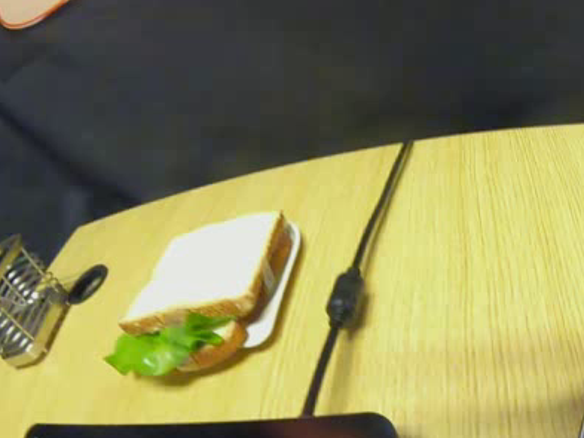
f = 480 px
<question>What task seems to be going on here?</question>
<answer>Possibly handling or serving food.</answer>
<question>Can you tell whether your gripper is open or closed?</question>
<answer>No, the jaws can't be made out clearly enough in this view to tell whether the gripper is open or closed.</answer>
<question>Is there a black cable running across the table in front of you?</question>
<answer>Yes, there is.</answer>
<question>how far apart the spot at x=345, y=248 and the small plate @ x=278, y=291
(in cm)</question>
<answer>6.8</answer>
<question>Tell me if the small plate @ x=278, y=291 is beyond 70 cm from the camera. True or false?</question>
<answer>False</answer>
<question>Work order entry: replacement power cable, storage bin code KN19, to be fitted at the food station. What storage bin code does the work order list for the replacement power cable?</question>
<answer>The work order lists storage bin code KN19.</answer>
